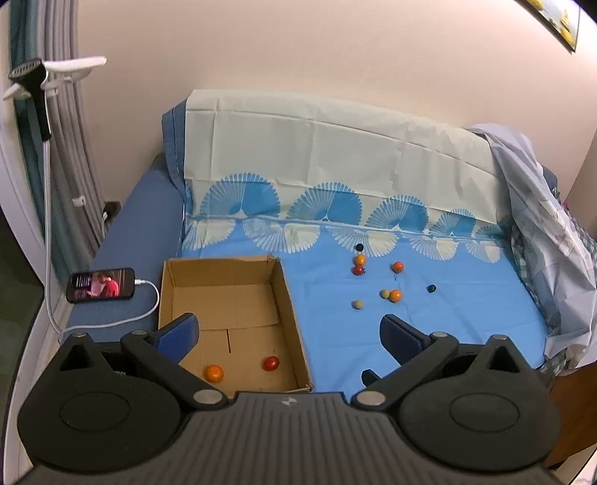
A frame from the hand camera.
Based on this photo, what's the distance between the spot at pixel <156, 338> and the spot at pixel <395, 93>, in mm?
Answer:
Approx. 1065 mm
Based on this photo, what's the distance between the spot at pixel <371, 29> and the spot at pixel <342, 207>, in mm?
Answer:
Approx. 665 mm
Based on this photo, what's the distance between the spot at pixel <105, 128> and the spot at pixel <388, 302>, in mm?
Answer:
Approx. 1210 mm
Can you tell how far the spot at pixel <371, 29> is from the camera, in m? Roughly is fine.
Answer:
Approx. 0.69 m
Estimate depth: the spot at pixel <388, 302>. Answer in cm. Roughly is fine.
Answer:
Approx. 79 cm
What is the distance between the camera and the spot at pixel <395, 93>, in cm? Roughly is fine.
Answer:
Approx. 85 cm
